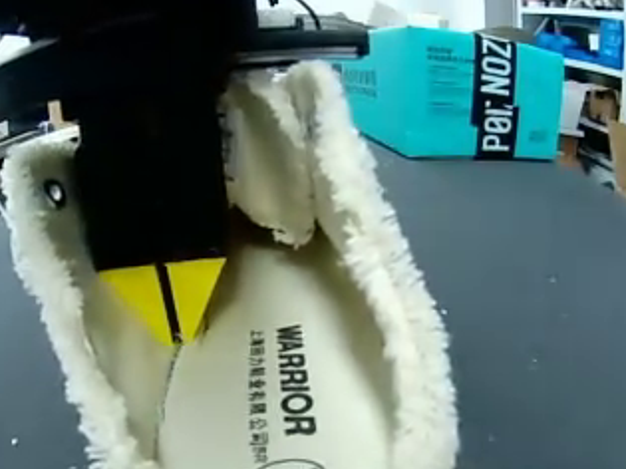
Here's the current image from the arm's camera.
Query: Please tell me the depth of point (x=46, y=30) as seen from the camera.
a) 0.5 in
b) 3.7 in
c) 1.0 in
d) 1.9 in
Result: b)
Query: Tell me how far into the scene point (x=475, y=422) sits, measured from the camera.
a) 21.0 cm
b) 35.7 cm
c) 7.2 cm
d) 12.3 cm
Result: d)
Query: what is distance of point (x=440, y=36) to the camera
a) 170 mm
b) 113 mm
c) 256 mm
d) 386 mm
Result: d)
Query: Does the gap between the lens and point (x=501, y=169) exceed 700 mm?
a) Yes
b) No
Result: b)
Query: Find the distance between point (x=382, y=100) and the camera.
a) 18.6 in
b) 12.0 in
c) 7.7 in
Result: a)
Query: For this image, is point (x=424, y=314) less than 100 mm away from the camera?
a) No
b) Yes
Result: b)
